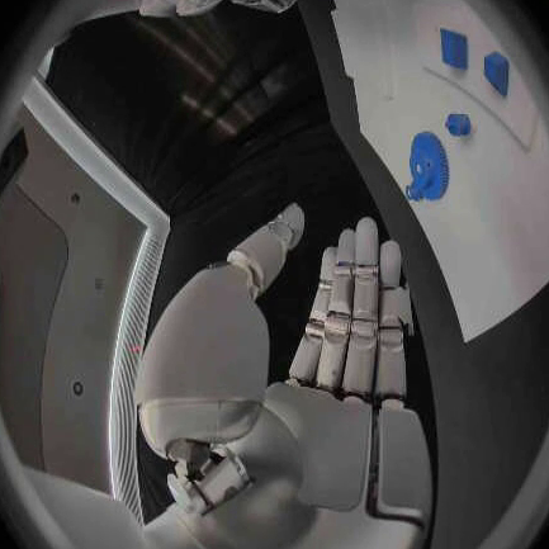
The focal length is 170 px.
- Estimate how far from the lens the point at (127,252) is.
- 110.3 centimeters
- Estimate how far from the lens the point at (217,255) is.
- 91.6 centimeters
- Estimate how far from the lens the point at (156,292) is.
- 120.1 centimeters
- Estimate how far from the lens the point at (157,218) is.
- 129.9 centimeters
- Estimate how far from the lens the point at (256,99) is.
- 78.9 centimeters
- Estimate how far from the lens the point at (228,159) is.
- 106.8 centimeters
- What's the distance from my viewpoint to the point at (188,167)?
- 108.3 centimeters
